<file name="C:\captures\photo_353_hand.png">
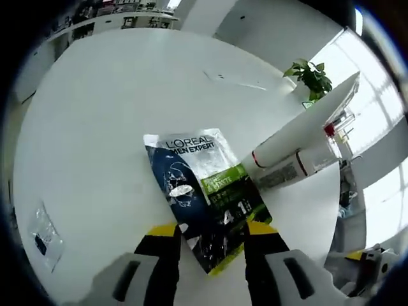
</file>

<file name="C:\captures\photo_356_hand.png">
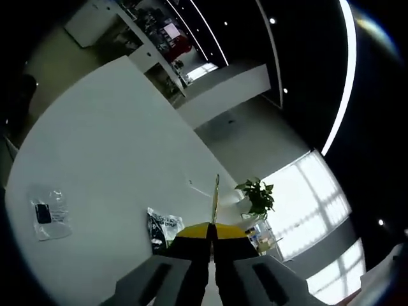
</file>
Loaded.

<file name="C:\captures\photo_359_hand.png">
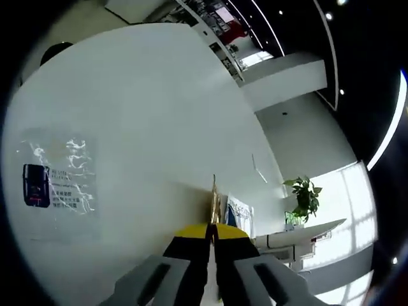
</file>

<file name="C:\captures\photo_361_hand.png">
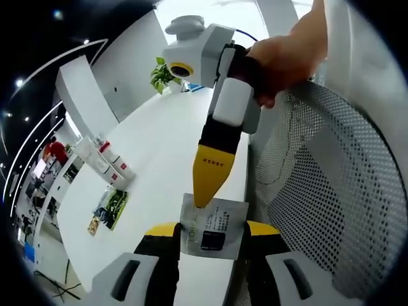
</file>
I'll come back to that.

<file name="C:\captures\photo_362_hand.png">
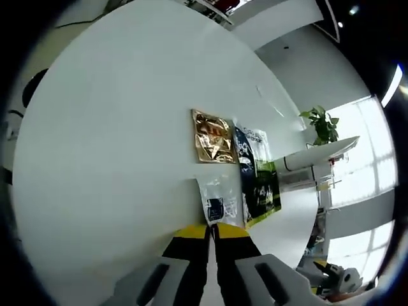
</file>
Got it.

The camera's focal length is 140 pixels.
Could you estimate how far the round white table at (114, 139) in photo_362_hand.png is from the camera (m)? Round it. About 0.08 m.
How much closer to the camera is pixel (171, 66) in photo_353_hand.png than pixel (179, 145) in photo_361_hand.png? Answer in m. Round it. 0.15 m.
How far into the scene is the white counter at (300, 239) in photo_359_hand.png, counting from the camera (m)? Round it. About 0.16 m.
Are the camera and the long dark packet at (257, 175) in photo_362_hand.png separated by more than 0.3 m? Nope.
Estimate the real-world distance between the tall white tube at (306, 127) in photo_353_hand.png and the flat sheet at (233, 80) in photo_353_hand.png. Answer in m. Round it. About 0.29 m.
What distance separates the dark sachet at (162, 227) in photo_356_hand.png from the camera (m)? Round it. About 0.23 m.
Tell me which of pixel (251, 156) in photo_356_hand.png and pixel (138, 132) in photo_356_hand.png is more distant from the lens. Pixel (251, 156) in photo_356_hand.png.
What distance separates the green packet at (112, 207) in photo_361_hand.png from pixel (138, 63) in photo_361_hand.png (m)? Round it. About 2.87 m.
